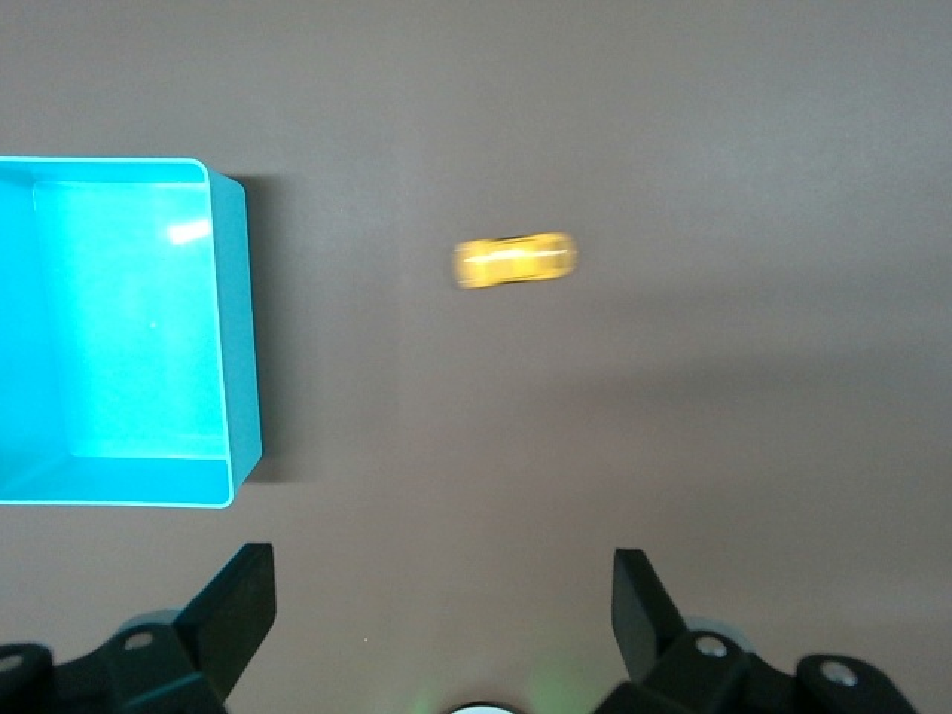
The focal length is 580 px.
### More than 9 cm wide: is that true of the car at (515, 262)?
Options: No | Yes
No

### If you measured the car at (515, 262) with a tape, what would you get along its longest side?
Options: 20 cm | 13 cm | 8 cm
13 cm

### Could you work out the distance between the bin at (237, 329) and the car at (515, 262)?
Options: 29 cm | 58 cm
29 cm

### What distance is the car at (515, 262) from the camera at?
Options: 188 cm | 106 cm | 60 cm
60 cm

